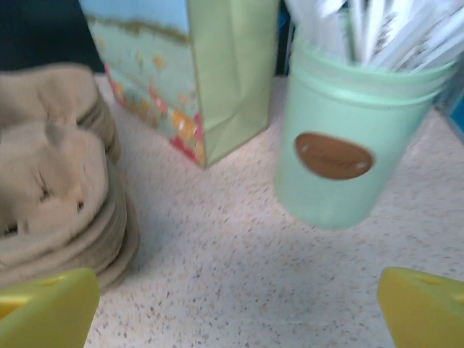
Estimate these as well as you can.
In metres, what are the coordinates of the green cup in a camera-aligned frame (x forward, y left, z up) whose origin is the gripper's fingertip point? (0.088, -0.076, 0.072)
